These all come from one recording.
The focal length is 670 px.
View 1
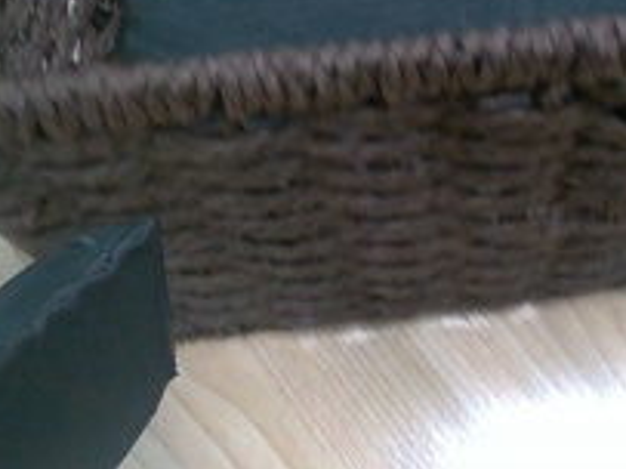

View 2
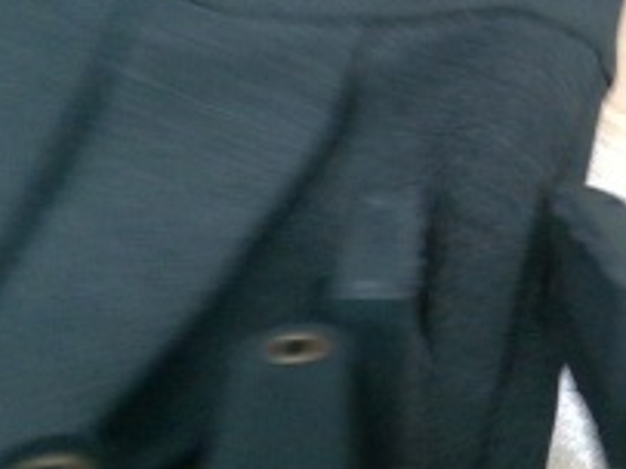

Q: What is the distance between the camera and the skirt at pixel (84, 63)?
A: 16.1 cm
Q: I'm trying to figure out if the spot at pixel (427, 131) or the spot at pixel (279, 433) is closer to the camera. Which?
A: The spot at pixel (279, 433)
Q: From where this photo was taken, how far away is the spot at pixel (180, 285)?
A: 12.7 cm
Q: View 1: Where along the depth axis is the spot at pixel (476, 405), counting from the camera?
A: 19.7 cm
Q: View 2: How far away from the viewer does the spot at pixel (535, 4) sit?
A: 14.1 cm
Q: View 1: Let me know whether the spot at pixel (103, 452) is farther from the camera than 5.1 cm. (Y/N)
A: Y
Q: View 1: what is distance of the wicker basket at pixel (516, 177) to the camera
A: 13.7 cm
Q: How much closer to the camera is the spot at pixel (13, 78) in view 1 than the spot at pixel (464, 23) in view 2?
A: 2.0 cm
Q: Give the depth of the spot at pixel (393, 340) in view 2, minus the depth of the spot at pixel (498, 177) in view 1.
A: -6.2 cm
